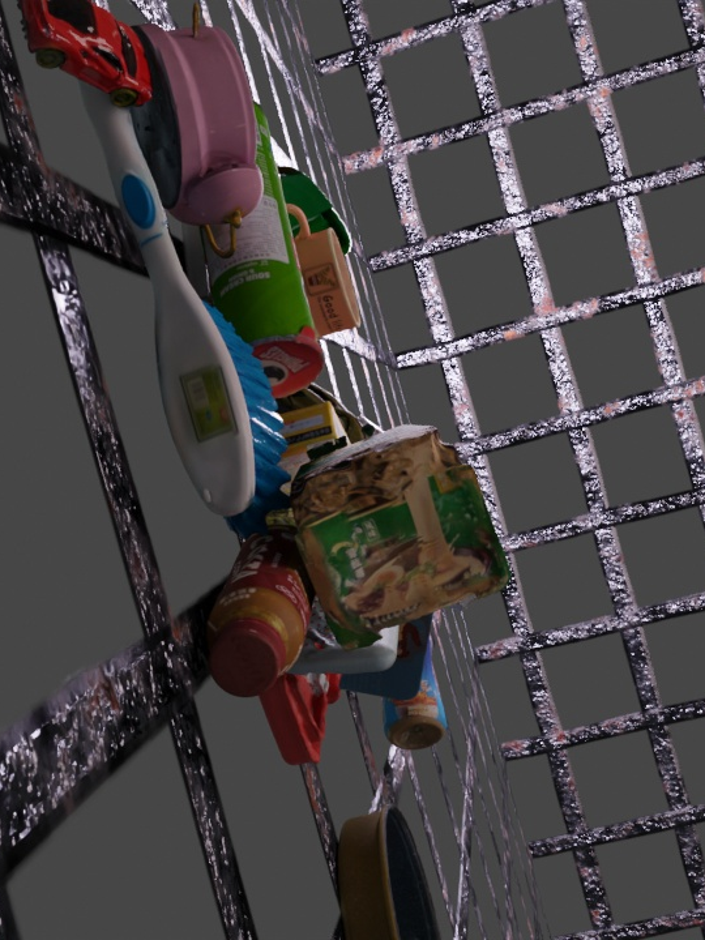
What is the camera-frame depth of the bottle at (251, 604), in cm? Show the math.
Edges: (292, 540), (222, 690)
Actual size parallel to the image plane ~ 10.0 cm
Apparent size = sqrt((292 - 222)**2 + (690 - 540)**2) = 166 px
Focal length ~ 1200 px
Distance from the camera = focal length * actual size / apparent size = 1200 * 10.0 / 166 = 72.3 cm
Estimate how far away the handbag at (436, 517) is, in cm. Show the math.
Edges: (412, 427), (459, 602)
Actual size parallel to the image plane ~ 19.8 cm
Apparent size = sqrt((459 - 412)**2 + (602 - 427)**2) = 181 px
Distance from the camera = focal length * actual size / apparent size = 1200 * 19.8 / 181 = 131.3 cm
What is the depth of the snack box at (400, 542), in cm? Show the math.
Edges: (302, 560), (482, 496)
Actual size parallel to the image plane ~ 12.4 cm
Apparent size = sqrt((482 - 302)**2 + (560 - 496)**2) = 191 px
Distance from the camera = focal length * actual size / apparent size = 1200 * 12.4 / 191 = 77.9 cm
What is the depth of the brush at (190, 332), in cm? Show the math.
Edges: (97, 89), (248, 535)
Actual size parallel to the image plane ~ 29.7 cm
Apparent size = sqrt((248 - 97)**2 + (535 - 89)**2) = 471 px
Distance from the camera = focal length * actual size / apparent size = 1200 * 29.7 / 471 = 75.7 cm
